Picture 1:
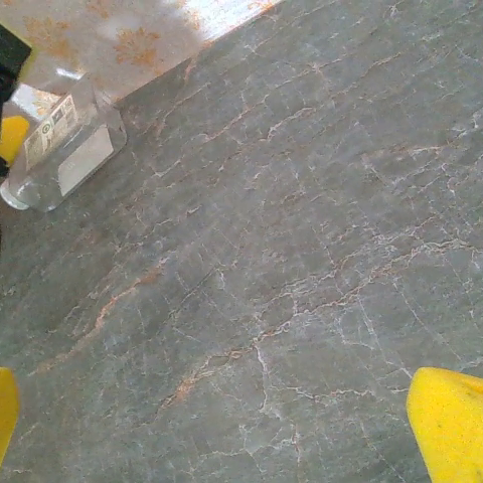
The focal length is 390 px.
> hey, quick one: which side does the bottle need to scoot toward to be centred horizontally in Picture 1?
right
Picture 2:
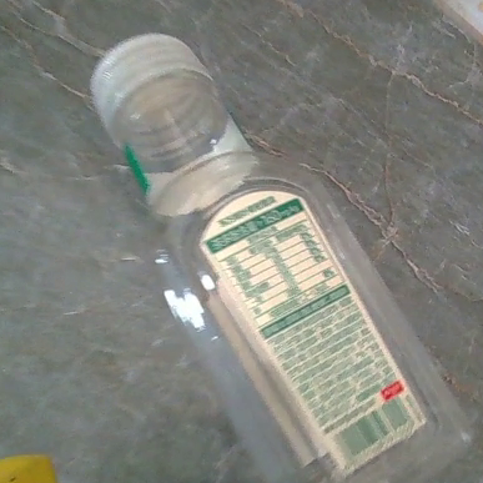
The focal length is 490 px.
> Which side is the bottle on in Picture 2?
right
